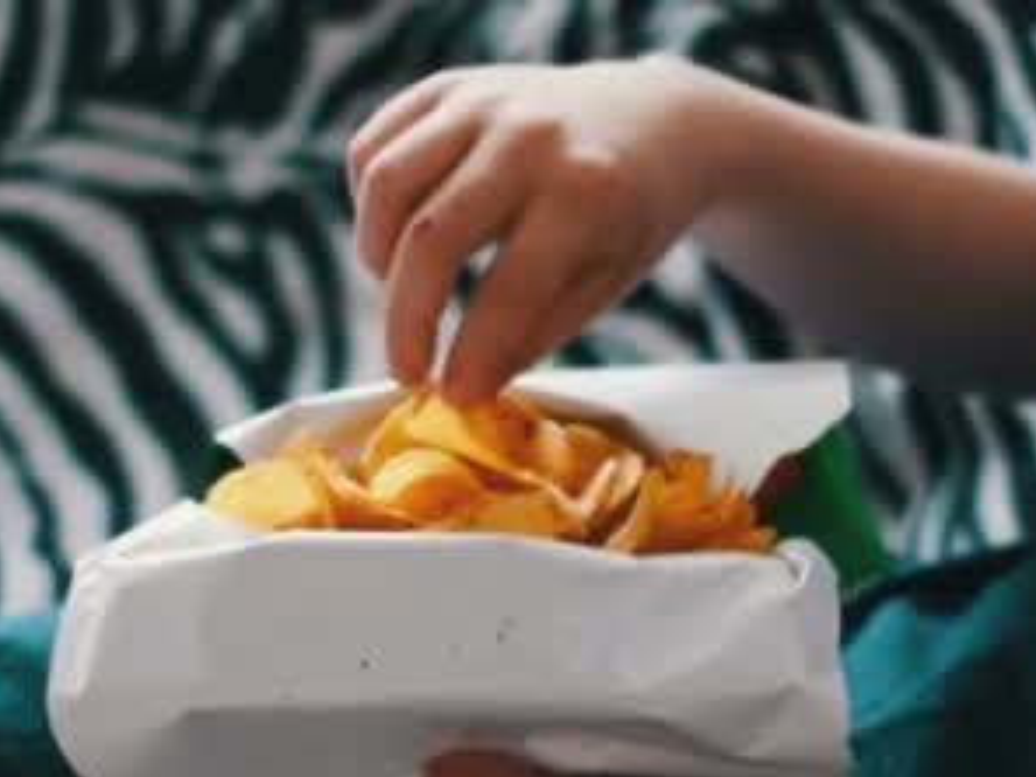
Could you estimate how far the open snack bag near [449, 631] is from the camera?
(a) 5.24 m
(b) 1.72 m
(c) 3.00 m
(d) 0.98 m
(d)
